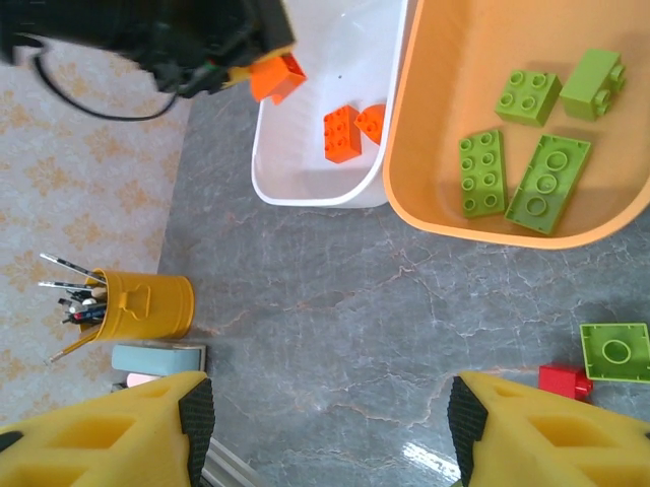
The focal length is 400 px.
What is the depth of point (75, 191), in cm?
60.6
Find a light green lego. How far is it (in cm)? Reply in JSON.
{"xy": [587, 95], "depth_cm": 24.0}
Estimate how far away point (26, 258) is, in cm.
56.9
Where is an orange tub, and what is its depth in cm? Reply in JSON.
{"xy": [468, 43], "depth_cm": 32.7}
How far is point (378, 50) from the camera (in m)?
0.398
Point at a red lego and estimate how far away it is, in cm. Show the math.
Pixel: (565, 380)
Edge pixels: (540, 376), (592, 386)
Span in pixels = √((592 − 540)² + (386 − 376)²) = 53 px
Real span ≈ 3.0 cm
Depth = focal length × real span / span in pixels = 400 × 3.0 / 53 = 22.6 cm
